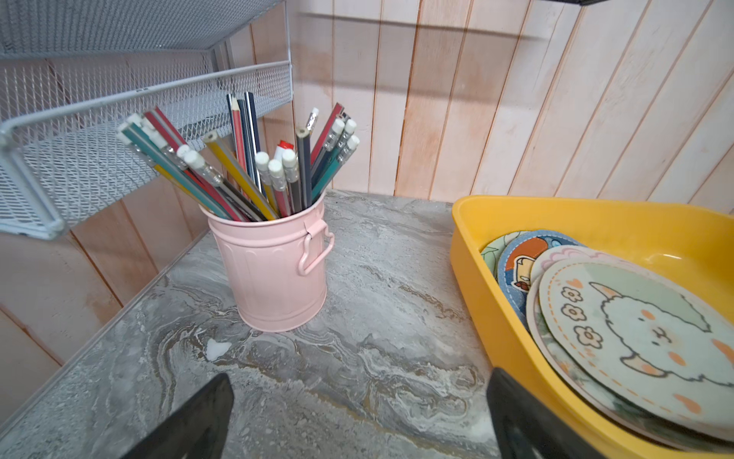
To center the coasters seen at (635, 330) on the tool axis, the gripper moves 0.238 meters right and 0.083 meters down.
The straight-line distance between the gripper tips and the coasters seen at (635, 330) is 0.270 meters.
